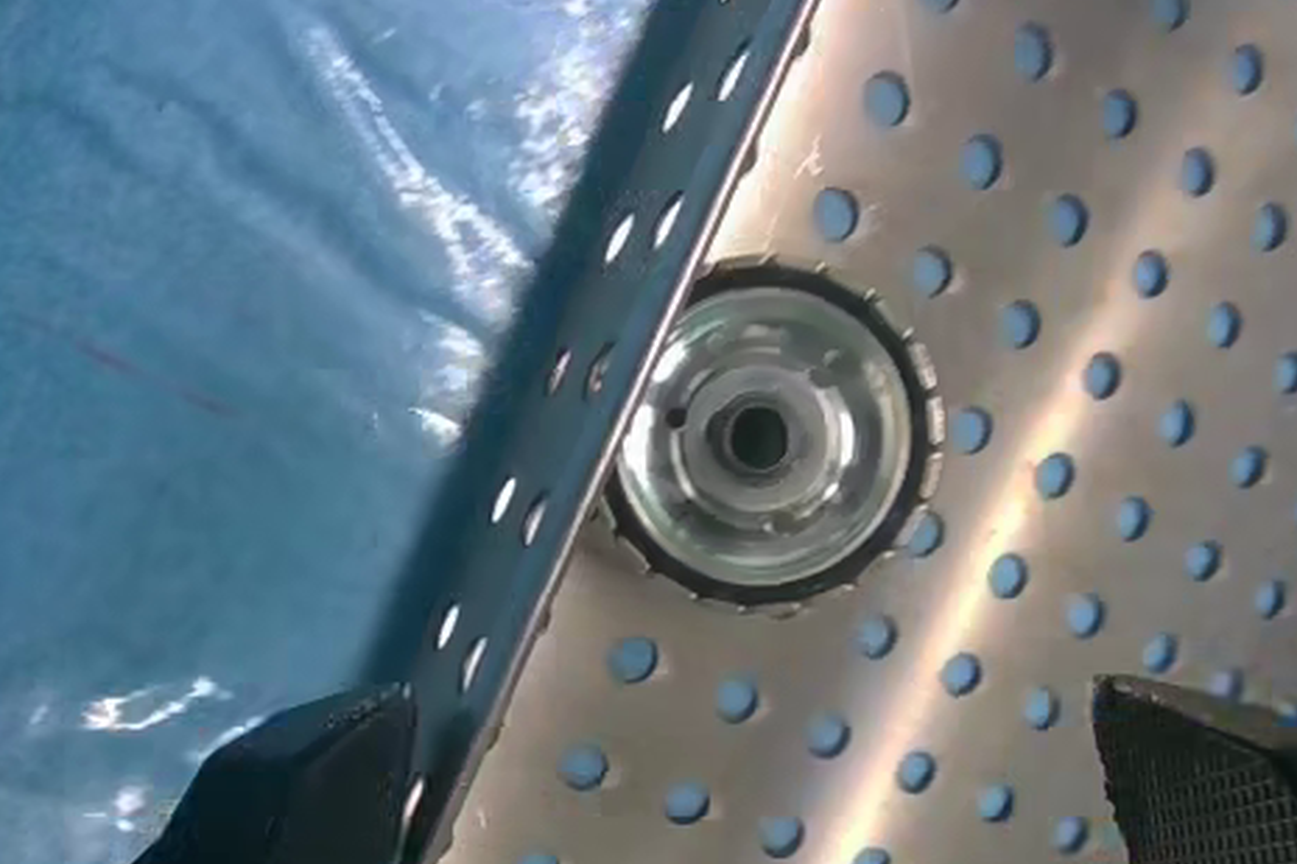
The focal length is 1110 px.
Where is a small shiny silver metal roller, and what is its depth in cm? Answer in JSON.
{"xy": [758, 432], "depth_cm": 19.1}
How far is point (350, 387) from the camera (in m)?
0.179
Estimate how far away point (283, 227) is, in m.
0.172
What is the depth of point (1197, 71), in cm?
20.7
